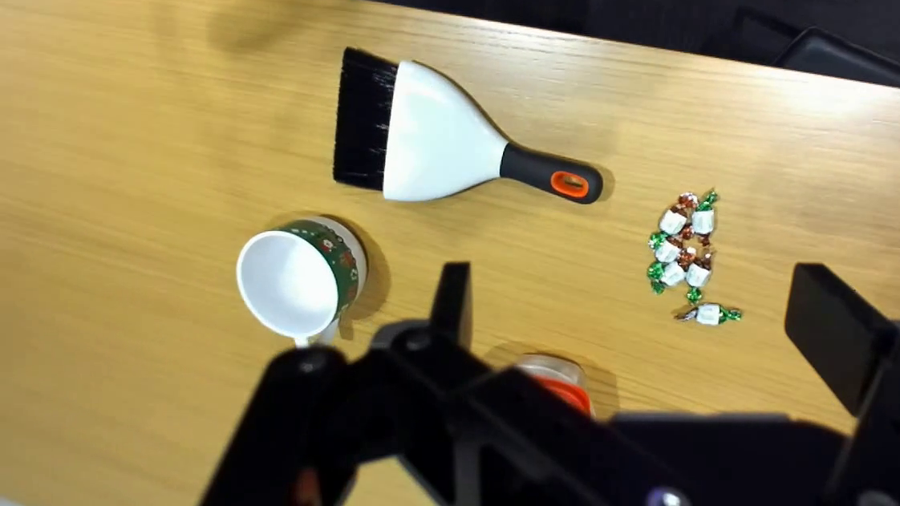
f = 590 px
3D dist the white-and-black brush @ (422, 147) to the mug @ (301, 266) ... 8 inches
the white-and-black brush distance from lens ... 24 inches
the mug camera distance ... 27 inches
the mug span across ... 5 inches
